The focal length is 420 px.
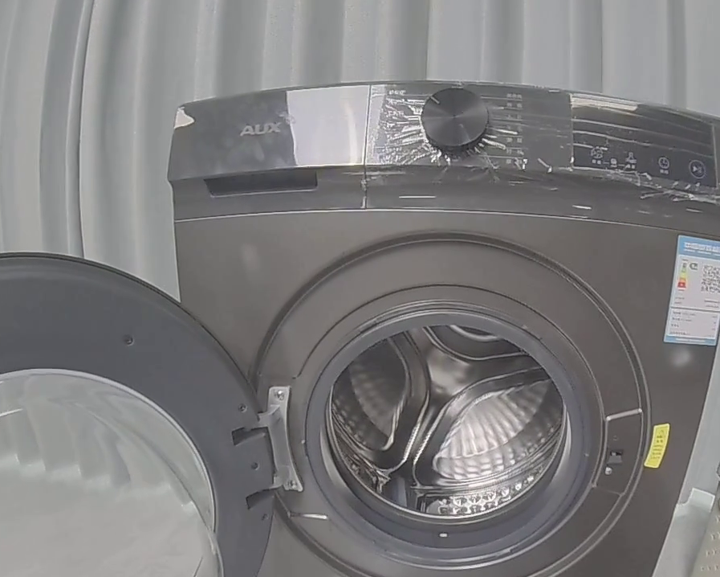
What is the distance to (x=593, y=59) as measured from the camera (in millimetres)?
832

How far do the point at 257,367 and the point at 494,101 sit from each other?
1.210 feet

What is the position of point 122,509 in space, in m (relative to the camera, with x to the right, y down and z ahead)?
(-0.231, 0.189, 0.335)

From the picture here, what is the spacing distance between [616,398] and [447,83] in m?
0.369

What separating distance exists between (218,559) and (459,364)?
0.513m

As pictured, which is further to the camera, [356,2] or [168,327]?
[356,2]

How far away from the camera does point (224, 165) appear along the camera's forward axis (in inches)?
16.94

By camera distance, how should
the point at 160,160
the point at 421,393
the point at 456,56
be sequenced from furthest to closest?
1. the point at 160,160
2. the point at 456,56
3. the point at 421,393

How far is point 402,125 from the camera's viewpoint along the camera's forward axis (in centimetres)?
39.2

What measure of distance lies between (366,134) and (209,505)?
397 millimetres

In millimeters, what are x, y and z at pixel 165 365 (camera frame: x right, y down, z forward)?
(-177, 62, 365)

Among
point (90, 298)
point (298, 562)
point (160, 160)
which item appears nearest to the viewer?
point (90, 298)

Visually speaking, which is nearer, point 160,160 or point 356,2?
point 356,2

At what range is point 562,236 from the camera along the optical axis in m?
0.369

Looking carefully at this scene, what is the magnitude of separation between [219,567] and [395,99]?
0.451 m

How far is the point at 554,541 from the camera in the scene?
0.408m

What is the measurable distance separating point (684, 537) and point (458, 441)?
0.728m

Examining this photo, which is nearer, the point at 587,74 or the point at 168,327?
the point at 168,327

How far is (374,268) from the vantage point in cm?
42.8

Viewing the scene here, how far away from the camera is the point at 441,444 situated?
732 mm

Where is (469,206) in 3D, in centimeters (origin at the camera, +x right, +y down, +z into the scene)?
(10.0, -8.0, 38.6)

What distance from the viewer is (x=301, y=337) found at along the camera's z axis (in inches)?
18.00

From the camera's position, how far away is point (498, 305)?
0.404 meters
